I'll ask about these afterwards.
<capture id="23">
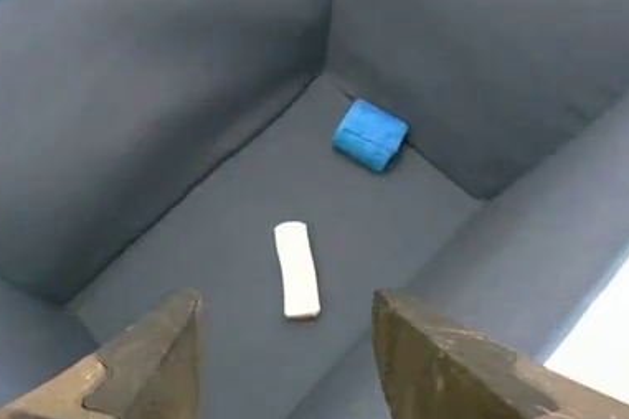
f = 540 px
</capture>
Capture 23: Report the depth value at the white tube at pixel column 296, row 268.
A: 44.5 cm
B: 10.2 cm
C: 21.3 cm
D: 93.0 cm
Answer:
A
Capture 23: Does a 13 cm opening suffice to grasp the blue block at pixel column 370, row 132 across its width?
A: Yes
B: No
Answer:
A
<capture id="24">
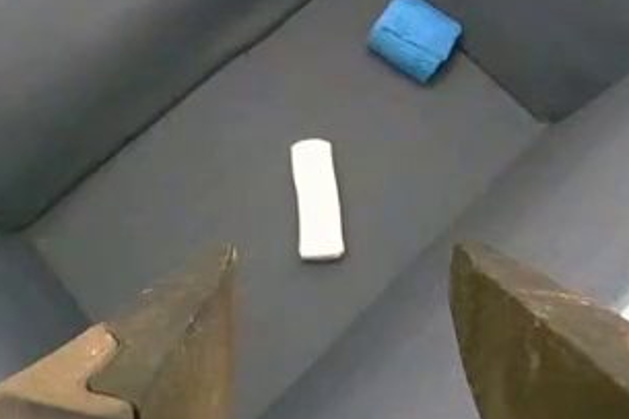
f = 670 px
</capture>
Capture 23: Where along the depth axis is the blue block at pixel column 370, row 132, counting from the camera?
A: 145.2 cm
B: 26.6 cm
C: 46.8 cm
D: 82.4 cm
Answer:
C
